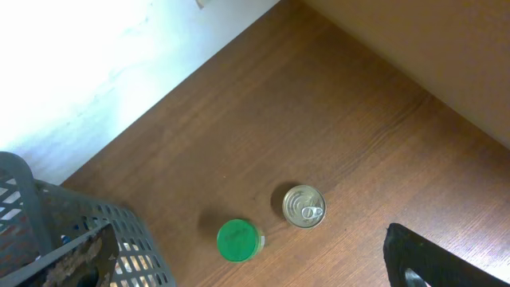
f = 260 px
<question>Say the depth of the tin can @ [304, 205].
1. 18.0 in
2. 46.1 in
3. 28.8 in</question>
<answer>1</answer>
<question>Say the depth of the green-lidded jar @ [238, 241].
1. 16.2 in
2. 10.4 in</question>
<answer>1</answer>
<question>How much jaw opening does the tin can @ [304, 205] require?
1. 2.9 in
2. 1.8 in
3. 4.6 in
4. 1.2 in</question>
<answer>1</answer>
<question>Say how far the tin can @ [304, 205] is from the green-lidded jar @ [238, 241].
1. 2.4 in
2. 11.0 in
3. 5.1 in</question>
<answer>3</answer>
